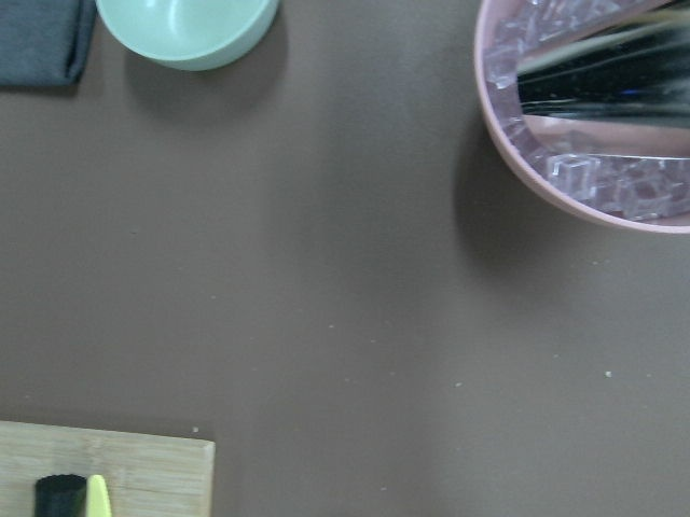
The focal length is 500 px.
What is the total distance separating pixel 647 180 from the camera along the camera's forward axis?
0.948 ft

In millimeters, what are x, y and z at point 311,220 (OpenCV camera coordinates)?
(-26, -27, 372)

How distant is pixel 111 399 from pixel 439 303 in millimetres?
257

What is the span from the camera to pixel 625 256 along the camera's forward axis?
34.0 cm

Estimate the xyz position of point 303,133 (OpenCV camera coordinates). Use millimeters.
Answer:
(-33, -95, 380)

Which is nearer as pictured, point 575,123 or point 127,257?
point 575,123

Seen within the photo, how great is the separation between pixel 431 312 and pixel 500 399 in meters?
0.07

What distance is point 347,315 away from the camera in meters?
0.36

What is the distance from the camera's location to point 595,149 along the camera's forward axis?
0.919 ft

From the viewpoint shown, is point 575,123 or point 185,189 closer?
point 575,123

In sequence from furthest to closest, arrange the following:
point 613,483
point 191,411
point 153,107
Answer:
1. point 153,107
2. point 191,411
3. point 613,483

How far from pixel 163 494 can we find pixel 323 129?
0.29m

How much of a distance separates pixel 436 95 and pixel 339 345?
0.647 feet

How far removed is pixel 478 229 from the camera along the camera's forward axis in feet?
1.16

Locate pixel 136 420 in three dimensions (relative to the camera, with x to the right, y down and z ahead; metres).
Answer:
(-0.158, 0.123, 0.374)

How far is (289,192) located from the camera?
14.84 inches

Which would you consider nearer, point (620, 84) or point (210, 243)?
point (620, 84)

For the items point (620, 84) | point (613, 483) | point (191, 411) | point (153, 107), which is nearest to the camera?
point (620, 84)

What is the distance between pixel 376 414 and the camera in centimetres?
35.1

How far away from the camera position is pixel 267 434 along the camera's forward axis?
14.19 inches

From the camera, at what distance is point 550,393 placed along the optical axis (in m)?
0.34

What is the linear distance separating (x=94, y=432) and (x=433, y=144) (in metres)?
0.32

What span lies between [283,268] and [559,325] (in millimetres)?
199
